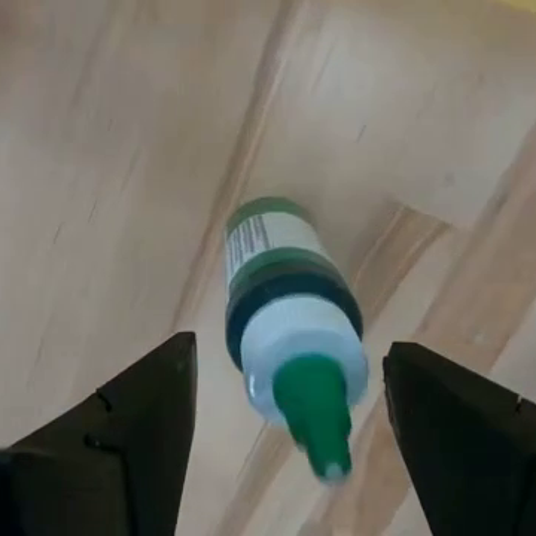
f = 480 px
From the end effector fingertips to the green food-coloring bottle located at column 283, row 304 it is 1.2cm.
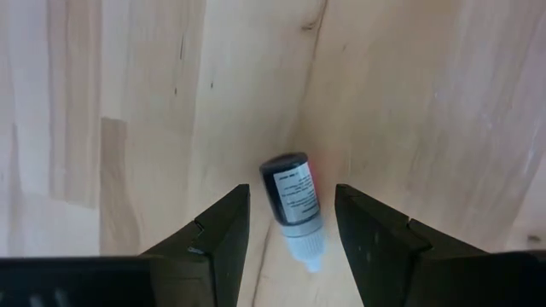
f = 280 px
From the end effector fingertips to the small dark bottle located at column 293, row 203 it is 0.8cm.
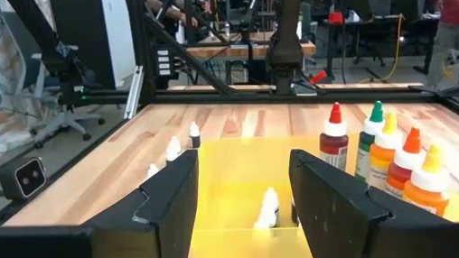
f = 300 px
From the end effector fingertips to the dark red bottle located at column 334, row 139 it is 28.7cm.
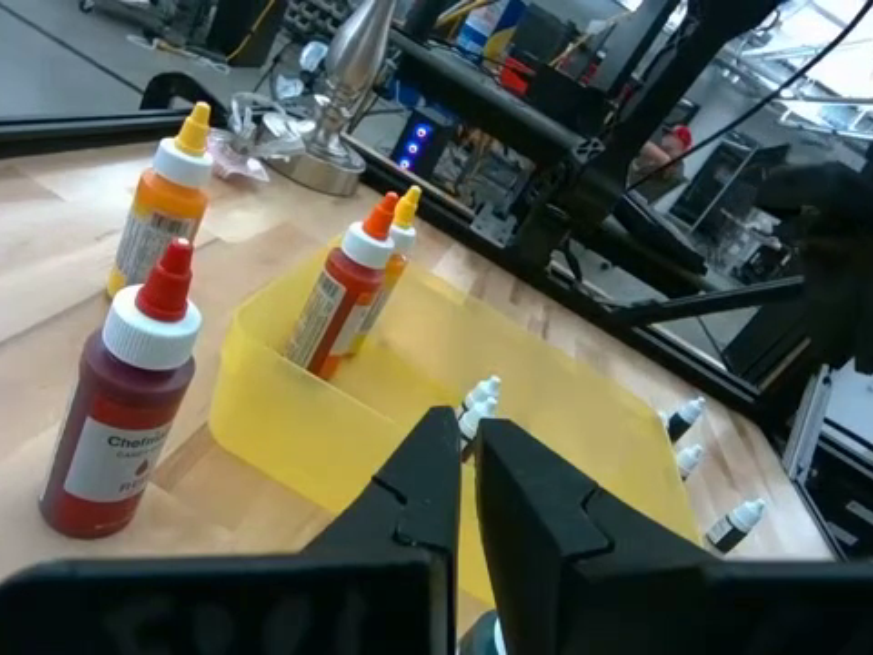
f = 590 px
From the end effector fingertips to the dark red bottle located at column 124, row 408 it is 13.6cm.
